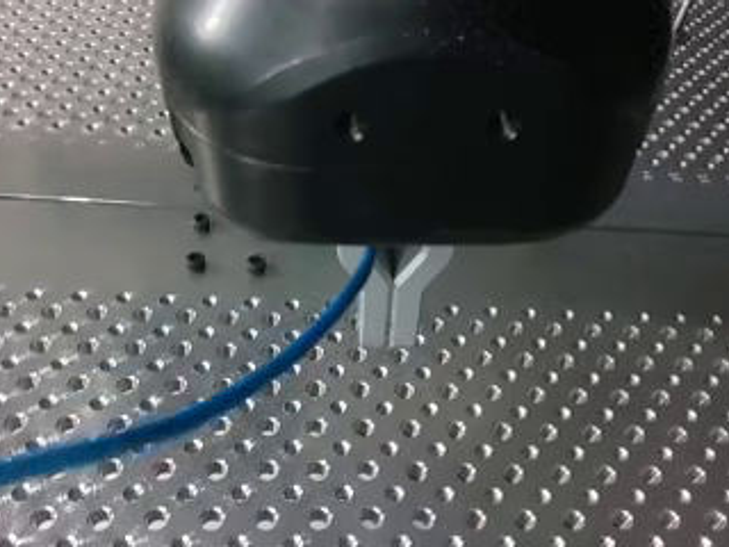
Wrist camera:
Input: Work out how far the surface at (x=308, y=436) is from the camera's viewpoint. (Unit: inches) Leave out the unit.
Output: 11.2
Input: Could you work out the distance between the surface at (x=67, y=340) and the surface at (x=176, y=477)? (Unit: inches) Leave out the unit.
Output: 3.4
Input: Could you figure out which of the surface at (x=661, y=345) and the surface at (x=156, y=115) is farther away?
Output: surface at (x=156, y=115)
Input: what depth is the surface at (x=48, y=290) at
(Unit: inches) Leave out the unit.
Output: 12.7
Input: I'm trying to figure out if the surface at (x=176, y=477) or the surface at (x=607, y=279) is closer to the camera. Which?
Output: surface at (x=176, y=477)
Input: Please tell me the depth of the surface at (x=67, y=340) as seen from the camera. (Unit: inches) Leave out the unit.
Output: 11.9
Input: Estimate the distance that separates the surface at (x=156, y=115) and the surface at (x=308, y=436). (Unit: inches) Leave out the unit.
Output: 9.8
